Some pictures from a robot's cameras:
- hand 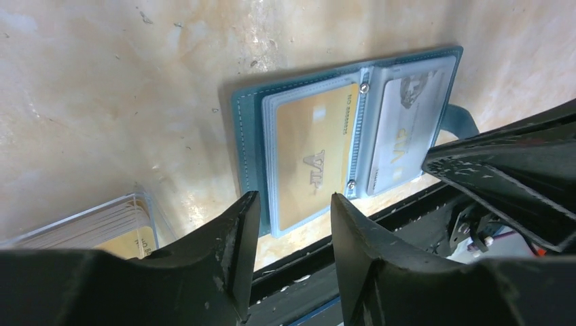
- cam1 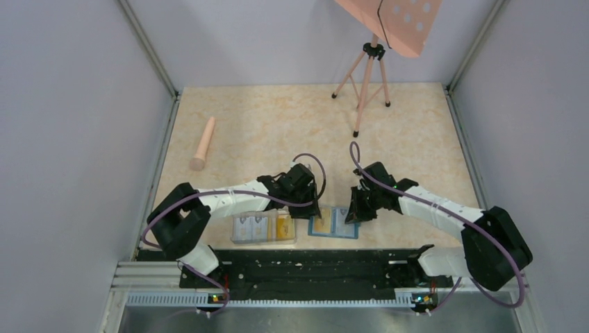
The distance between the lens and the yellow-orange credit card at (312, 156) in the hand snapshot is 17.2 centimeters.
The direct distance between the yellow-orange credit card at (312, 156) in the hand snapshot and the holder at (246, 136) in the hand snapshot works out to 4.2 centimeters.
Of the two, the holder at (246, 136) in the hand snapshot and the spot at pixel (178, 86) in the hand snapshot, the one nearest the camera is the spot at pixel (178, 86) in the hand snapshot.
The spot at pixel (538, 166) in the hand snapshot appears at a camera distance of 14.4 centimeters.
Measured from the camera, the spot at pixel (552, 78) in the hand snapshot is 27.4 centimeters away.
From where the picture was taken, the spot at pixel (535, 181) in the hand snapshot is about 15.0 centimeters away.
